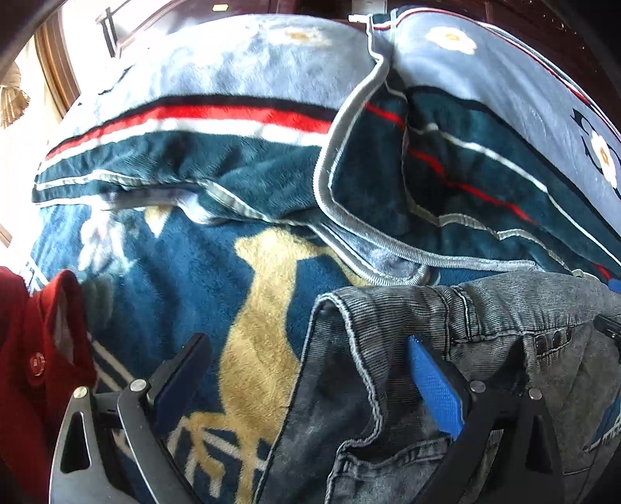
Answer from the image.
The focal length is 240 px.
In camera coordinates, the spot at (400,308) has a depth of 0.11 m.
Straight-line distance, the blue blanket at (186,278) to the grey pants at (485,349): 0.21 m.
The distance between the lens and the blue blanket at (186,278) is 0.17 m.
From where the picture was taken, the grey pants at (485,349) is about 0.11 m away.
Measured from the camera, the spot at (298,239) is 0.17 m away.
